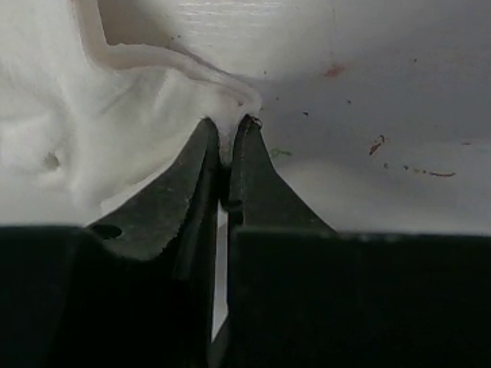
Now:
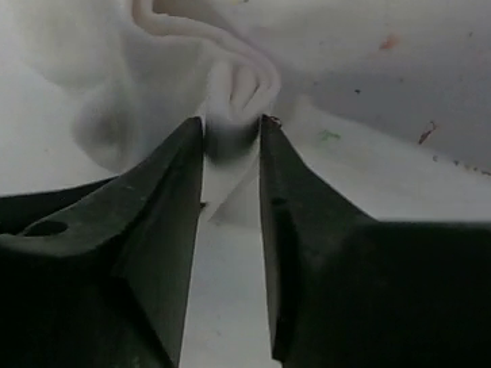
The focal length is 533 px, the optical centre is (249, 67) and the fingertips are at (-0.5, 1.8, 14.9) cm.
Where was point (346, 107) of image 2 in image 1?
[295, 128]
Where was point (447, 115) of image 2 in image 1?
[395, 129]
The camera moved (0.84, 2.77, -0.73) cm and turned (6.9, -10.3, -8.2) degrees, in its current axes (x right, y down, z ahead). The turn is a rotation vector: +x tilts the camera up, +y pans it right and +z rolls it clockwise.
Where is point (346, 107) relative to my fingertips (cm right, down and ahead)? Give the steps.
Same point in image 1: (295, 128)
Lens distortion: small
With the camera's turn undone = (295, 128) rotated by (-6.9, 10.3, 8.2) degrees = (382, 211)
Parallax in y = 211 - 107 = 104 px
Pixels from centre = 211 - 67 = 144 px
Depth = (focal length * move down - pixels from centre * move ahead) / parallax = (533 * 2.77 - 144 * (-0.73)) / 104 = (1476.41 - (-105.12)) / 104 = 1581.53 / 104 = 15.2 cm
Right of the camera = (x - centre x) * depth / focal length = (346 - 249) * 15.2 / 533 = 2.8 cm
Down from the camera = (y - centre y) * depth / focal length = (107 - 67) * 15.2 / 533 = 1.1 cm
Offset = (right, down, depth) - fingertips = (2.8, 1.1, 15.2) - (-0.5, 1.8, 14.9) = (3.3, -0.7, 0.3) cm
Between the fingers? maybe
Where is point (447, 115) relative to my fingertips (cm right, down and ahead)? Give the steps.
Same point in image 1: (395, 129)
Lens distortion: small
With the camera's turn undone = (395, 129) rotated by (-6.9, 10.3, 8.2) degrees = (493, 232)
Parallax in y = 232 - 115 = 117 px
Pixels from centre = 232 - 67 = 165 px
Depth = (focal length * move down - pixels from centre * move ahead) / parallax = (533 * 2.77 - 165 * (-0.73)) / 117 = (1476.41 - (-120.45)) / 117 = 1596.86 / 117 = 13.6 cm
Right of the camera = (x - centre x) * depth / focal length = (447 - 249) * 13.6 / 533 = 5.1 cm
Down from the camera = (y - centre y) * depth / focal length = (115 - 67) * 13.6 / 533 = 1.2 cm
Offset = (right, down, depth) - fingertips = (5.1, 1.2, 13.6) - (-0.5, 1.8, 14.9) = (5.6, -0.6, -1.3) cm
Between the fingers? no
